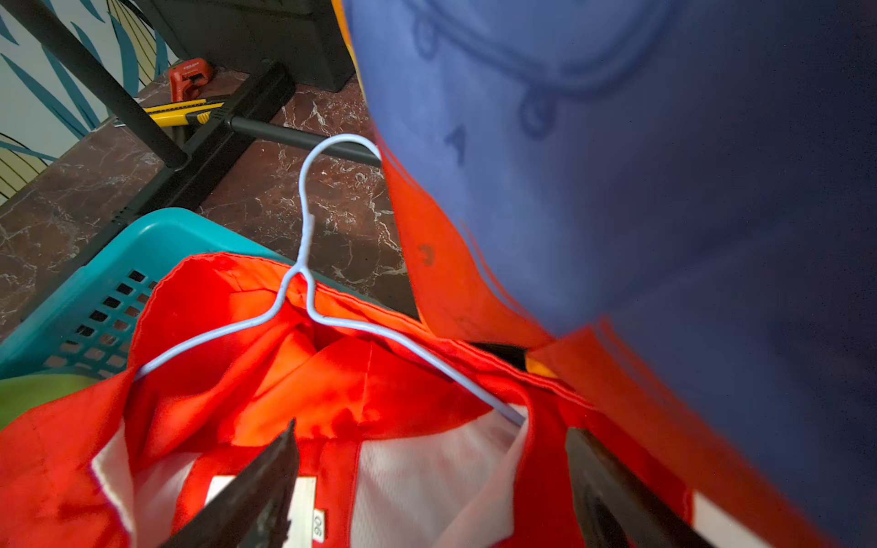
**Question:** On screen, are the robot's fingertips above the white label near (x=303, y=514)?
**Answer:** yes

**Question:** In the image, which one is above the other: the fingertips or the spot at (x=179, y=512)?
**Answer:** the fingertips

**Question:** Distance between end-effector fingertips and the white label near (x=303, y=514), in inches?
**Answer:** approx. 2.7 inches

